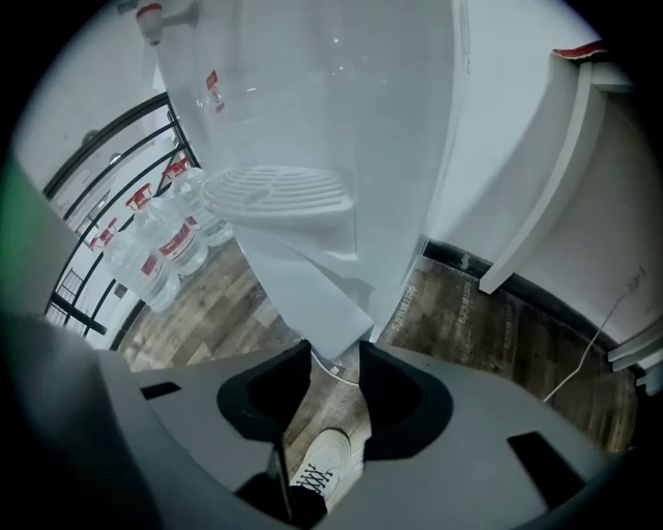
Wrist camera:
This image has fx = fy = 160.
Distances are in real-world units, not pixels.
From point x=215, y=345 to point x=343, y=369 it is 19.1 inches.
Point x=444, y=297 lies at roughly 18.4 inches from the camera.
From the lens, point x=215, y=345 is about 18.8 inches away.
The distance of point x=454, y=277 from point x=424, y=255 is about 5.8 inches.
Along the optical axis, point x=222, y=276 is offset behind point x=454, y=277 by 7.3 inches.
